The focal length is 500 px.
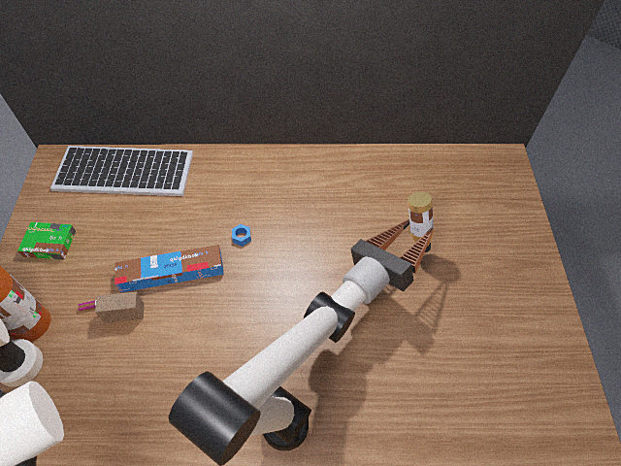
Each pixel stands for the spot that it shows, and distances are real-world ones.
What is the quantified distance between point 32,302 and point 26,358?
0.10 metres

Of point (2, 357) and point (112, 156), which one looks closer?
point (2, 357)

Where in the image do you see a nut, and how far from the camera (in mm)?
(241, 230), 1068 mm

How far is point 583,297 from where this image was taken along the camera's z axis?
169.9 centimetres

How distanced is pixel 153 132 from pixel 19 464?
2.884ft

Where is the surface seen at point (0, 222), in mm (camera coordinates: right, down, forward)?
(-1157, -38, 1857)

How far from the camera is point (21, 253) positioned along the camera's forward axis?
1.03 metres

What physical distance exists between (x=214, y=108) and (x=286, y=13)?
0.29m

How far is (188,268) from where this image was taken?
98.4cm

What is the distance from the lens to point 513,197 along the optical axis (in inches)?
44.50

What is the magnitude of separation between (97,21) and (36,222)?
43.3cm

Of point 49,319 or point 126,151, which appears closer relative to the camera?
point 49,319

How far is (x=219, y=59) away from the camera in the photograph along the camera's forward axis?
3.313 ft

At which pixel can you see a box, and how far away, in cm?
(119, 307), 92.1 cm

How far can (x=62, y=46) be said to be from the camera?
0.98 metres

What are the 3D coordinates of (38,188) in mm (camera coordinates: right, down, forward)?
(-623, -101, 1139)

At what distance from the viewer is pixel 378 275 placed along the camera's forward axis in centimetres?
87.2

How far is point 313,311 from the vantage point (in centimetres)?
83.2

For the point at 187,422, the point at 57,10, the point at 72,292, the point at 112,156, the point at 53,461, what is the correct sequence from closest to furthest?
the point at 187,422
the point at 53,461
the point at 57,10
the point at 72,292
the point at 112,156
